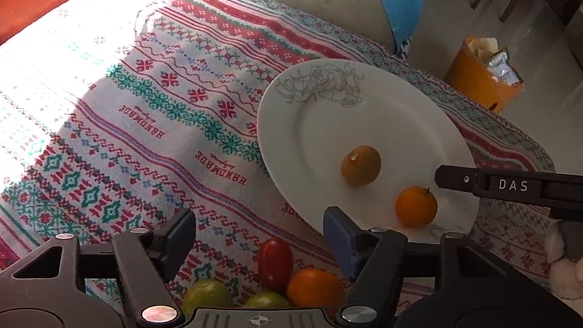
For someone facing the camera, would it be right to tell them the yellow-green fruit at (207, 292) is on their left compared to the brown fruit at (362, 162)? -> no
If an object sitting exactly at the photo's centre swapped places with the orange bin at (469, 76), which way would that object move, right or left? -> right
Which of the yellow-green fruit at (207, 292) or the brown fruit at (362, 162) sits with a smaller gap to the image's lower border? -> the yellow-green fruit
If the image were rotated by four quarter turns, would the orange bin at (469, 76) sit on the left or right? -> right
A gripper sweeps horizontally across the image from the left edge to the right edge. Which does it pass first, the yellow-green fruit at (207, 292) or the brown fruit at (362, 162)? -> the yellow-green fruit
